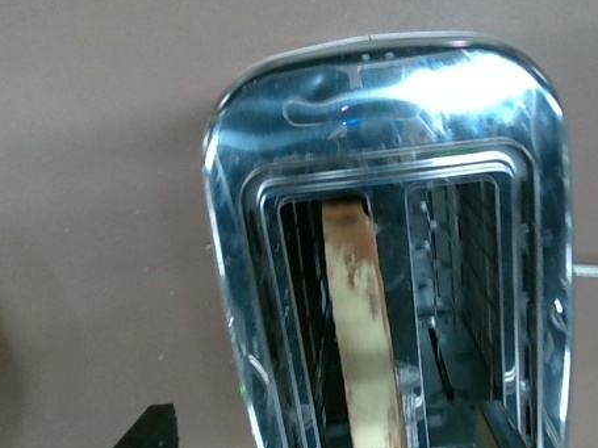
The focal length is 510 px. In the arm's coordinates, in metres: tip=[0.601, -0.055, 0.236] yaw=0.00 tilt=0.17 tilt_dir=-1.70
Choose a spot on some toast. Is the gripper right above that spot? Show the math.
Toast: pixel (364, 329)
Spot straight below the gripper: (336, 330)
Offset right in the picture ~ 0.012 m
Offset up in the picture ~ 0.001 m
Picture right, in the arm's axes = (cos(yaw), sin(yaw)) = (cos(0.00), sin(0.00)) = (1.000, 0.000)
Picture up, in the arm's axes = (-sin(yaw), cos(yaw)) = (0.000, 1.000)
Move = offset right * picture right + offset up * picture up = 0.012 * (1.000, 0.000) + 0.001 * (0.000, 1.000) = (0.012, 0.001) m
New position = tip + move = (0.601, -0.055) + (0.012, 0.001) = (0.613, -0.054) m
Length of the move = sqrt(0.012**2 + 0.001**2) = 0.012 m
Lined up (within 0.02 m)? 0.012 < 0.02, so yes
